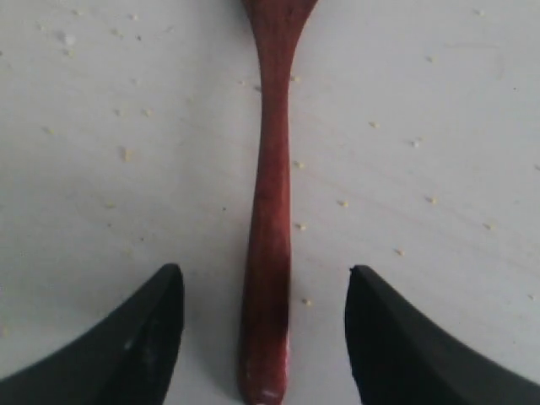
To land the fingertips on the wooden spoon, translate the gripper zero centimetres right, seven centimetres up and five centimetres forward.
